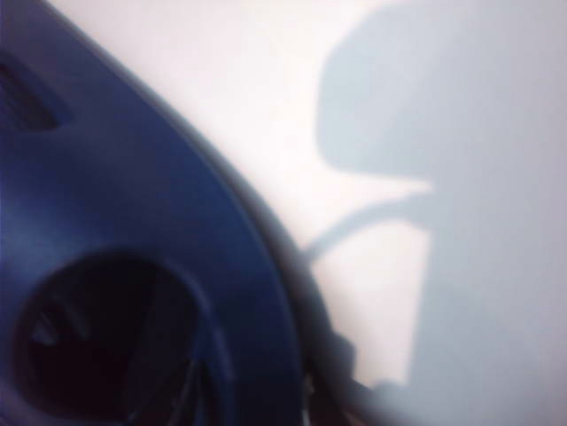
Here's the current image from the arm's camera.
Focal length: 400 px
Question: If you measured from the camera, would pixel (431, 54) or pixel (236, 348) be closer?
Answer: Pixel (431, 54)

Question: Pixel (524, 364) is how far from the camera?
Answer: 6.7 cm

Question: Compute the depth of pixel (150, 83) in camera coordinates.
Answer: 12.1 cm

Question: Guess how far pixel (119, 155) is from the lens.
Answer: 9.5 cm

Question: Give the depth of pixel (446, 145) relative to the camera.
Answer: 6.7 cm

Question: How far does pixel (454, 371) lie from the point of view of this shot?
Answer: 7.6 cm

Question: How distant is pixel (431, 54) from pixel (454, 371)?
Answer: 5.7 cm

